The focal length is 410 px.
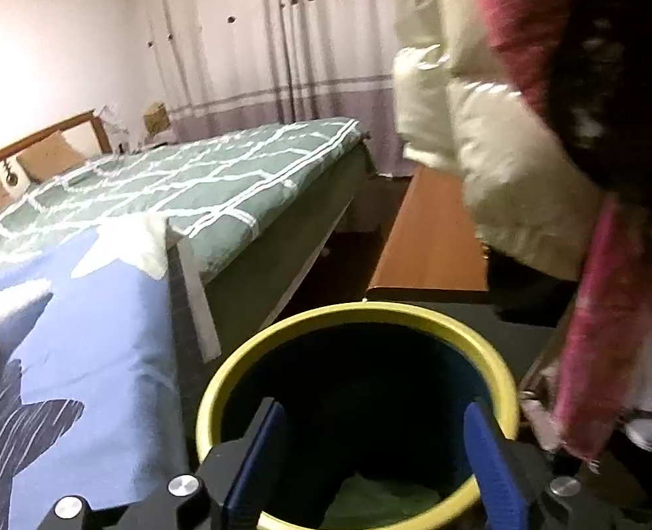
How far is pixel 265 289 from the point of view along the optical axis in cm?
121.2

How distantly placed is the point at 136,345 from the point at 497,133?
30.4cm

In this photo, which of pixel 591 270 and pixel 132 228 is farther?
pixel 132 228

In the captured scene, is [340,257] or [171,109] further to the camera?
[171,109]

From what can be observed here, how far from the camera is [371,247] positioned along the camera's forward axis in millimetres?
2228

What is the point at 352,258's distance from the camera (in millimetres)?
2138

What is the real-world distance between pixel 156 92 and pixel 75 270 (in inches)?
137.75

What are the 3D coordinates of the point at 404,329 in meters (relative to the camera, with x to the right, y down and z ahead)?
(0.072, 0.058, 0.363)

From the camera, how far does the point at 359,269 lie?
79.54 inches

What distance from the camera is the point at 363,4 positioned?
2494 mm

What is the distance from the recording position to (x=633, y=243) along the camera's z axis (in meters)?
0.15

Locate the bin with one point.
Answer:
[358,325]

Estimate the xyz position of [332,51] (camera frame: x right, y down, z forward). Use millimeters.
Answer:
(12, -1594, 2728)

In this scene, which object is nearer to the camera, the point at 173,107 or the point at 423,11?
the point at 423,11

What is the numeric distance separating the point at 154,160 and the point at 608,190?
253.9 cm

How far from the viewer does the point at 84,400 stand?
248 millimetres

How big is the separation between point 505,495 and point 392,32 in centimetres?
302.9

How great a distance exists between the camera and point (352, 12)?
2548mm
